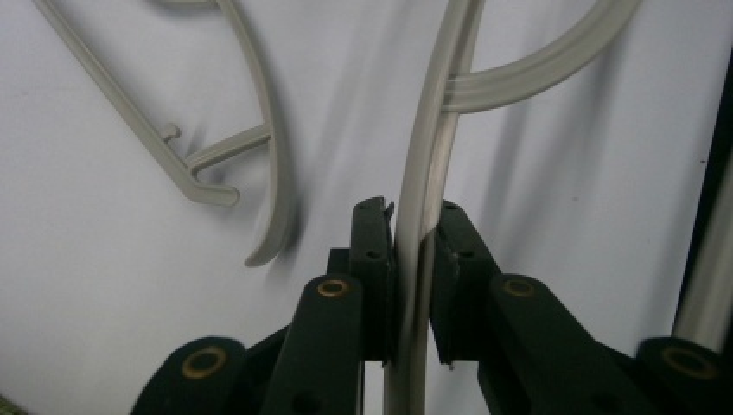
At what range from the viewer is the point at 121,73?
0.24 meters

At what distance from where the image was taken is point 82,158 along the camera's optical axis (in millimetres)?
237

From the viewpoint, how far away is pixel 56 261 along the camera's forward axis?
0.23 m

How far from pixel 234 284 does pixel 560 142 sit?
0.591 feet

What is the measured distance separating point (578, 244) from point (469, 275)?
0.12 metres

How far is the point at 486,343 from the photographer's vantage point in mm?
76

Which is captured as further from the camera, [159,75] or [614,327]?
[159,75]

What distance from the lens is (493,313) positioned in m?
0.07

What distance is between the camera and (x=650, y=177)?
166mm

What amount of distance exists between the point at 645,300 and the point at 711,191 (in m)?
0.06

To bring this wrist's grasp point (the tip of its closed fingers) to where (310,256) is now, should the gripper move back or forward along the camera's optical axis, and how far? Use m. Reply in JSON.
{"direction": "forward", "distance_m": 0.081}

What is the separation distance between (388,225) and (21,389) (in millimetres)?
261

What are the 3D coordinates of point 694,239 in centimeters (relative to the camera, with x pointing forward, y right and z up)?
(15.9, 14.0, -1.4)

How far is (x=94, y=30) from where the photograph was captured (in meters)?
0.25

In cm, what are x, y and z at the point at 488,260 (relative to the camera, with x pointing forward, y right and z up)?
(7.6, 2.5, -1.1)

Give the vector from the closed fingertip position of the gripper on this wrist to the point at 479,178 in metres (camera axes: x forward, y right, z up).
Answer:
(0.069, 0.045, 0.021)

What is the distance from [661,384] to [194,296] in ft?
0.67

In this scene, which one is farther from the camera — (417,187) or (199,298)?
(199,298)

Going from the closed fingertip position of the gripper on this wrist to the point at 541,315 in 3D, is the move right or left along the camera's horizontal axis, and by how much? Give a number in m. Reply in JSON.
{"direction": "right", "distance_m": 0.021}

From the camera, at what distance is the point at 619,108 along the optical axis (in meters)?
0.17

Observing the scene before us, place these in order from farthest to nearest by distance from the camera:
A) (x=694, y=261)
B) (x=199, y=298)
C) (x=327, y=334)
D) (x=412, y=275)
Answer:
1. (x=199, y=298)
2. (x=694, y=261)
3. (x=412, y=275)
4. (x=327, y=334)

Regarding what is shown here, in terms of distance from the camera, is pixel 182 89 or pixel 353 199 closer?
pixel 353 199

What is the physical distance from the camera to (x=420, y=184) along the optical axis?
88 mm

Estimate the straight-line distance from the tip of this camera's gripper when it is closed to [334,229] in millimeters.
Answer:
85

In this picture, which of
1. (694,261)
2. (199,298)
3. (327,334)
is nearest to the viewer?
(327,334)

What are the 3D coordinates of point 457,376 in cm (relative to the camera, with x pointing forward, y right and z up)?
(17.0, 4.1, -7.7)

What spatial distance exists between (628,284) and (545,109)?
0.09 metres
